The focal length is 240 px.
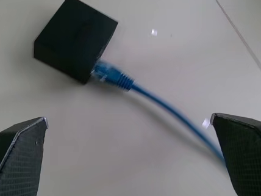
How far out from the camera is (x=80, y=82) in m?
0.19

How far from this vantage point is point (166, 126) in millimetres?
202

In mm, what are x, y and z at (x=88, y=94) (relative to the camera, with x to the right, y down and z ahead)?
(-33, -3, 187)

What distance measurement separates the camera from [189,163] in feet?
0.63

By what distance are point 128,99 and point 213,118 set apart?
101 millimetres

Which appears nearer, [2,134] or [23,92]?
[2,134]

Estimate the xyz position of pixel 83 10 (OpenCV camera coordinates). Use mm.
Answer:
(-40, -72, 203)

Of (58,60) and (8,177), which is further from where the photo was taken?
(58,60)

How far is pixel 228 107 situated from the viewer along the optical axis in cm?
23.7

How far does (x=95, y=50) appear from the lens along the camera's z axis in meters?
0.19

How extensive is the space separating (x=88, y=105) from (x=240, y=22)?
23.1 centimetres

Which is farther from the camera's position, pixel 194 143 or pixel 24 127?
pixel 194 143

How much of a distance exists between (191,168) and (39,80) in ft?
0.45

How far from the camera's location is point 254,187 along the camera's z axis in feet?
0.25

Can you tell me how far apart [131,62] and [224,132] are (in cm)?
13.1

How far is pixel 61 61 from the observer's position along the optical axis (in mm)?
179

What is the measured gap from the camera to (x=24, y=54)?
0.595 feet
